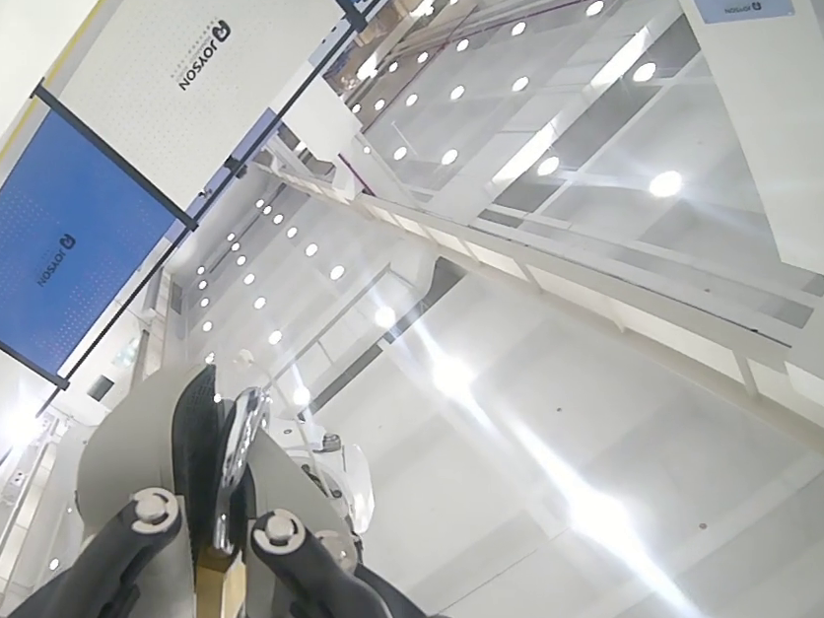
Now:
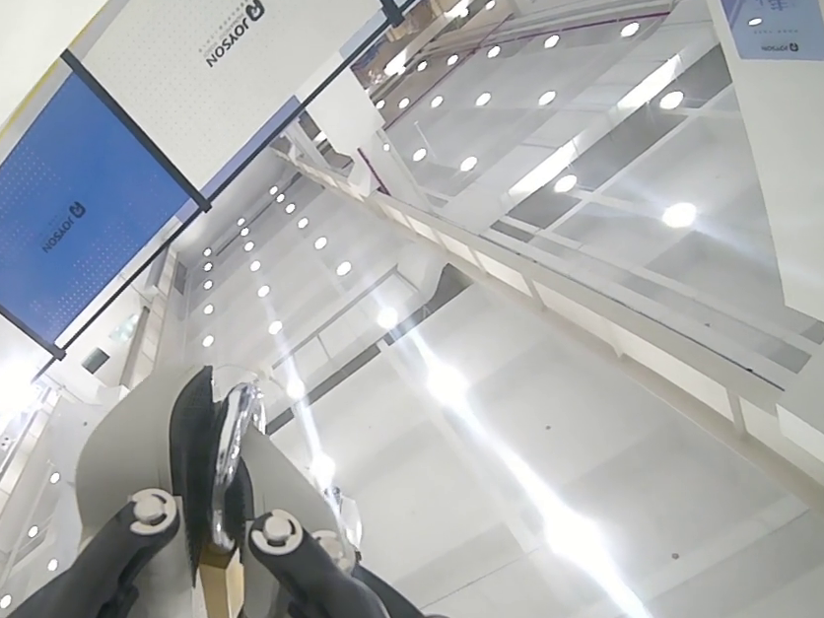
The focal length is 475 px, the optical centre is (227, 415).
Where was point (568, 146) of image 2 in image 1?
[546, 128]
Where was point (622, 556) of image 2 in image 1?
[649, 532]
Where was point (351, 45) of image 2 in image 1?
[320, 54]
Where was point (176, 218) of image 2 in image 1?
[166, 239]
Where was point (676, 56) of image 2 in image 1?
[644, 29]
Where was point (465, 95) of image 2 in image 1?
[439, 90]
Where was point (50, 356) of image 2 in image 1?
[54, 387]
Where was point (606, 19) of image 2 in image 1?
[570, 0]
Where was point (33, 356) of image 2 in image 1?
[37, 389]
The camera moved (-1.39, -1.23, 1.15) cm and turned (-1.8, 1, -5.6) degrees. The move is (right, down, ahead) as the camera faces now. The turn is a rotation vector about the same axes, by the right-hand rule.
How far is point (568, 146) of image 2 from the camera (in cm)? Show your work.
Same point in image 1: (546, 128)
Lens distortion: too large to triangulate
Estimated depth ≈ 774.4 cm
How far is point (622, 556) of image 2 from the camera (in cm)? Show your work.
Same point in image 1: (649, 532)
Lens distortion: too large to triangulate
Estimated depth ≈ 620.0 cm
